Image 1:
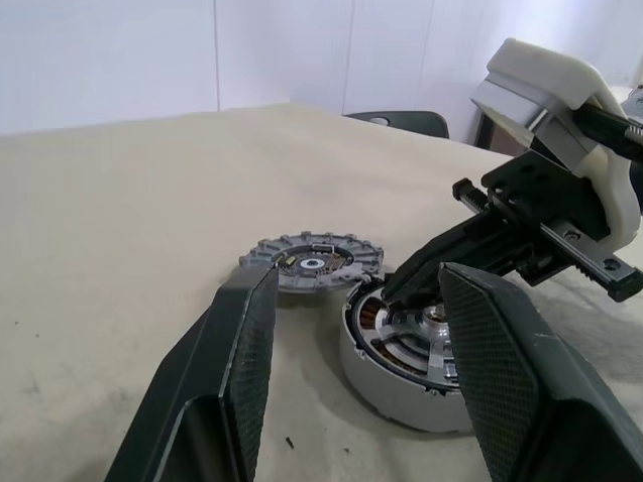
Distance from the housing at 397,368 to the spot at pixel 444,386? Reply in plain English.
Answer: The spot at pixel 444,386 and the housing at 397,368 sit about 2.0cm from each other.
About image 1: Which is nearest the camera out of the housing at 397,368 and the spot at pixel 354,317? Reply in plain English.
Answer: Of the two, the housing at 397,368 and the spot at pixel 354,317, the one nearest the camera is the housing at 397,368.
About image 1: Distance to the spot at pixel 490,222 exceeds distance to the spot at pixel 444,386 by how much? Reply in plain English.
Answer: The distance from the camera to the spot at pixel 490,222 minus the distance to the spot at pixel 444,386 comes out to 3.1cm.
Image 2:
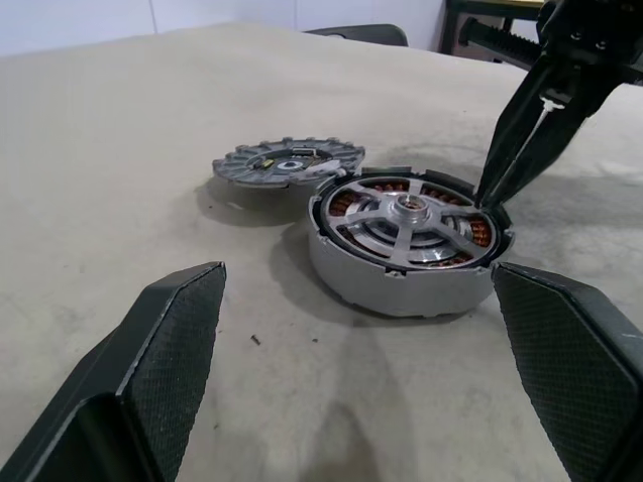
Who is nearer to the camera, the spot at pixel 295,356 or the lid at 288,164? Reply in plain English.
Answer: For the spot at pixel 295,356 versus the lid at 288,164, closer to the camera is the spot at pixel 295,356.
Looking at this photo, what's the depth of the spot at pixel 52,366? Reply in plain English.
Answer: Along the camera's viewing axis, the spot at pixel 52,366 is 14.7cm out.
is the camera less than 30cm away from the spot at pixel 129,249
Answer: yes
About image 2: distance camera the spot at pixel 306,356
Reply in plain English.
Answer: The camera's distance to the spot at pixel 306,356 comes out to 15.2cm.
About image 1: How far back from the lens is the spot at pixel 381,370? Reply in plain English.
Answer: The camera's distance to the spot at pixel 381,370 comes out to 16.5cm.
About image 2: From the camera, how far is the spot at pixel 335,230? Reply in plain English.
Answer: The spot at pixel 335,230 is at a depth of 17.7cm.
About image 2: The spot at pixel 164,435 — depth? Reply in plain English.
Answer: Measured from the camera, the spot at pixel 164,435 is 6.6cm away.
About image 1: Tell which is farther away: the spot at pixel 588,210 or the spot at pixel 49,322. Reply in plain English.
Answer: In terms of distance to the camera, between the spot at pixel 588,210 and the spot at pixel 49,322 the larger belongs to the spot at pixel 49,322.
